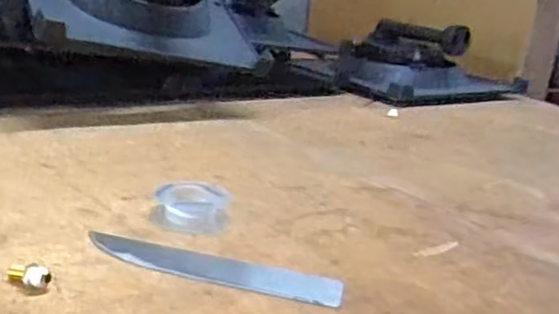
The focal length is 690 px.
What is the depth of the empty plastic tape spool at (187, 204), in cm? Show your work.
Edges: (153, 202), (231, 202)
Physical size ≈ 6.1 cm
Size in the image = 231 - 153 = 78 px
Distance = focal length * physical size / size in the image = 690 * 6.1 / 78 = 54.0 cm
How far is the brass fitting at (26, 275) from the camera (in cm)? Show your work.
Edges: (6, 270), (52, 280)
Physical size ≈ 2.8 cm
Size in the image = sqrt((52 - 6)^2 + (280 - 270)^2) = 47 px
Distance = focal length * physical size / size in the image = 690 * 2.8 / 47 = 41.1 cm
